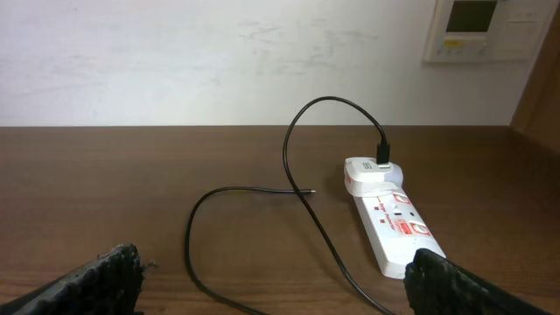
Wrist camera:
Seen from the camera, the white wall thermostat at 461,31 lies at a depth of 53.7 cm.
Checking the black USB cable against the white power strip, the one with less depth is the white power strip.
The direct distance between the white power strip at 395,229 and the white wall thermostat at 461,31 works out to 44.8 cm.
